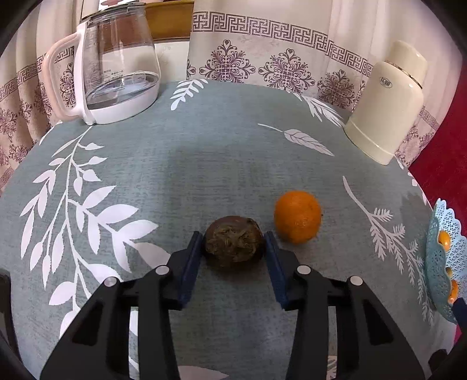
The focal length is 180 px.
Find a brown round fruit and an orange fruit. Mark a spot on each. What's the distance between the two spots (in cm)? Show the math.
Brown round fruit: at (232, 239), depth ≈ 10.8 cm
Orange fruit: at (297, 212), depth ≈ 11.5 cm
Difference in the image plane ≈ 4.6 cm
Depth difference = 11.5 − 10.8 = 0.7 cm
Straight-line distance = √(difference in the image plane² + depth difference²) = √(4.6² + 0.7²) = 4.7 cm
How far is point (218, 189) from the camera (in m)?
0.156
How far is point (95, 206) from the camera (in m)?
0.125
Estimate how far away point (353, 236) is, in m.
0.141
